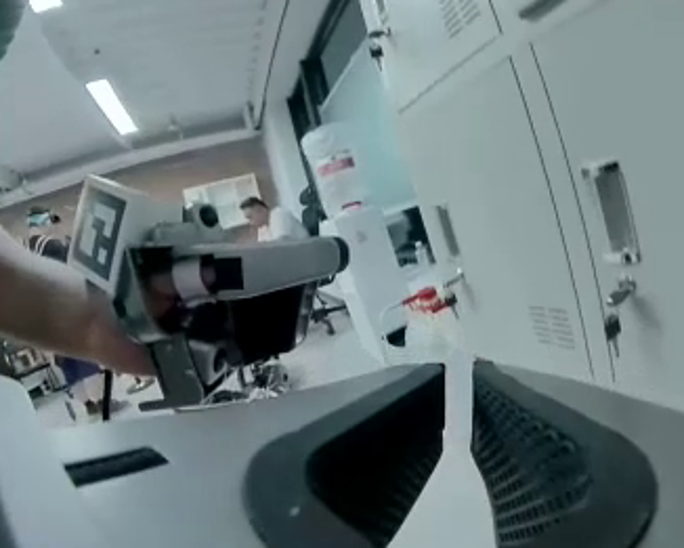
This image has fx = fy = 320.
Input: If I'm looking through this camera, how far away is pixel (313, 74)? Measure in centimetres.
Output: 287.9 cm
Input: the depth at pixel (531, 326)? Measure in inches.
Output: 15.5 in
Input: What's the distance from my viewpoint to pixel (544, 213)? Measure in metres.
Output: 0.297 m
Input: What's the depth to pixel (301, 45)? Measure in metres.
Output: 2.605 m
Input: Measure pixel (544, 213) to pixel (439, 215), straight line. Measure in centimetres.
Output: 21.3 cm
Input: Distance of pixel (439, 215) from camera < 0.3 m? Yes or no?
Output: no
